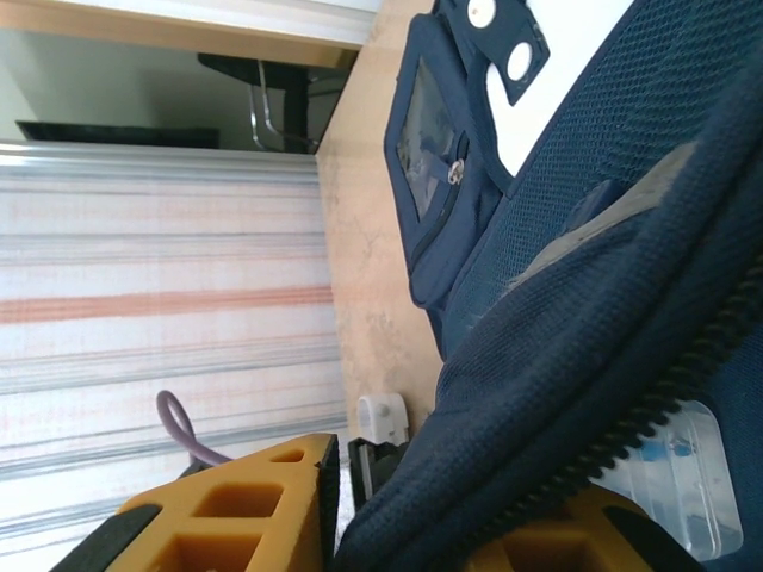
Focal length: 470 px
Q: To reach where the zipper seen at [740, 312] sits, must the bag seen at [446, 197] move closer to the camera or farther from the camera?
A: closer
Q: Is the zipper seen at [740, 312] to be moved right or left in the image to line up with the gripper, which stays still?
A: left
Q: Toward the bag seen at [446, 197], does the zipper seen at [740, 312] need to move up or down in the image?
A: up
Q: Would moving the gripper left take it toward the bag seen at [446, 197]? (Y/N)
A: N
